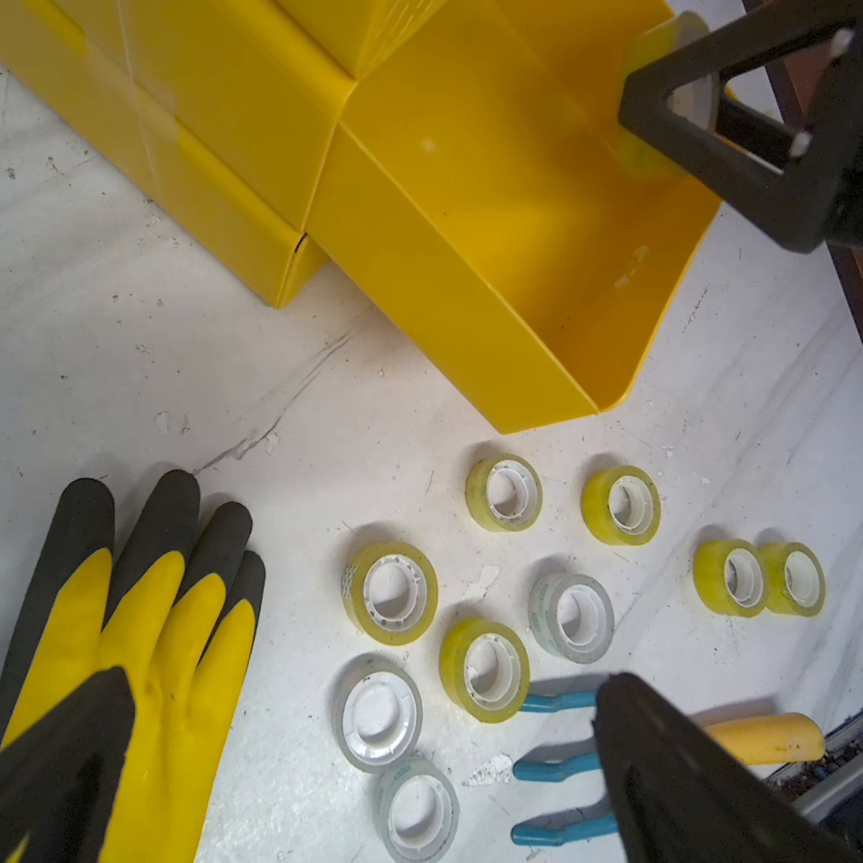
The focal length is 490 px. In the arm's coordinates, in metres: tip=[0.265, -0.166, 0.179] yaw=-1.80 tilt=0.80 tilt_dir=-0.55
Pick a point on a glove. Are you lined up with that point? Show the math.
Glove: at (153, 615)
Going straight down, the gripper lands at: (269, 624)
Offset right in the picture ≈ -0.052 m
Offset up in the picture ≈ 0.006 m
Picture right, in the arm's axes = (cos(yaw), sin(yaw)) = (cos(-1.80), sin(-1.80)) = (-0.227, -0.974)
Picture up, in the arm's axes = (-sin(yaw), cos(yaw)) = (0.974, -0.227)
Move = offset right × picture right + offset up × picture up = -0.052 × (-0.227, -0.974) + 0.006 × (0.974, -0.227) = (0.018, 0.049) m
New position = tip + move = (0.265, -0.166) + (0.018, 0.049) = (0.283, -0.117) m
Length of the move = √(0.018² + 0.049²) = 0.052 m
Lined up (within 0.02 m)? 0.052 ≥ 0.02, so no
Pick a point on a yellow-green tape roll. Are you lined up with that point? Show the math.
Yellow-green tape roll: at (484, 660)
Going straight down, the gripper lands at: (269, 624)
Offset right in the picture ≈ 0.123 m
Offset up in the picture ≈ -0.022 m
Picture right, in the arm's axes = (cos(yaw), sin(yaw)) = (cos(-1.80), sin(-1.80)) = (-0.227, -0.974)
Picture up, in the arm's axes = (-sin(yaw), cos(yaw)) = (0.974, -0.227)
Move = offset right × picture right + offset up × picture up = 0.123 × (-0.227, -0.974) + (-0.022) × (0.974, -0.227) = (-0.049, -0.115) m
New position = tip + move = (0.265, -0.166) + (-0.049, -0.115) = (0.216, -0.281) m
Length of the move = √((-0.049)² + (-0.115)²) = 0.125 m
Lined up (within 0.02 m)? 0.125 ≥ 0.02, so no
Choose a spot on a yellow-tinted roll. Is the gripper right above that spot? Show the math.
Yellow-tinted roll: at (795, 585)
Going straight down, the gripper lands at: (269, 624)
Offset right in the picture ≈ 0.381 m
Offset up in the picture ≈ 0.015 m
Picture right, in the arm's axes = (cos(yaw), sin(yaw)) = (cos(-1.80), sin(-1.80)) = (-0.227, -0.974)
Picture up, in the arm's axes = (-sin(yaw), cos(yaw)) = (0.974, -0.227)
Move = offset right × picture right + offset up × picture up = 0.381 × (-0.227, -0.974) + 0.015 × (0.974, -0.227) = (-0.072, -0.374) m
New position = tip + move = (0.265, -0.166) + (-0.072, -0.374) = (0.193, -0.540) m
Length of the move = √((-0.072)² + (-0.374)²) = 0.381 m
Lined up (within 0.02 m)? 0.381 ≥ 0.02, so no
